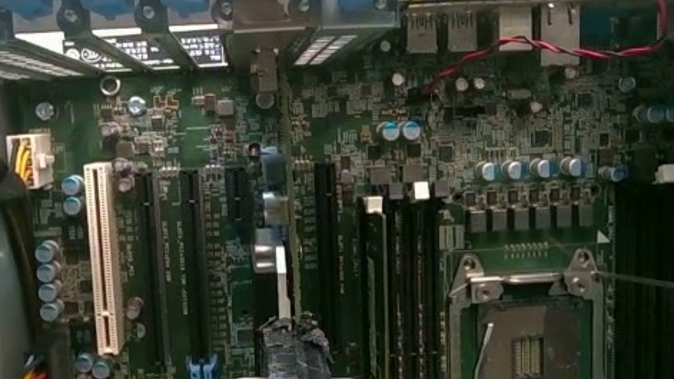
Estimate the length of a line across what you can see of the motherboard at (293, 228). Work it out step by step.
Physical span ≈ 27.6 cm
Edge pixels: (37, 230), (619, 226)
Apparent span = √((619 − 37)² + (230 − 226)²) = 582 px
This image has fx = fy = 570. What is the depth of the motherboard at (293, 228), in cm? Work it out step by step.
Depth = focal length × physical span ÷ apparent span = 570 × 27.6 ÷ 582 = 27.0 cm
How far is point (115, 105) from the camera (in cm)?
25.7
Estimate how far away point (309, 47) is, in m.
0.189
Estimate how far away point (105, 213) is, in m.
0.248
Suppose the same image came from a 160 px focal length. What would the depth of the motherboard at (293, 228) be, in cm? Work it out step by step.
Depth = focal length × physical span ÷ apparent span = 160 × 27.6 ÷ 582 = 7.6 cm
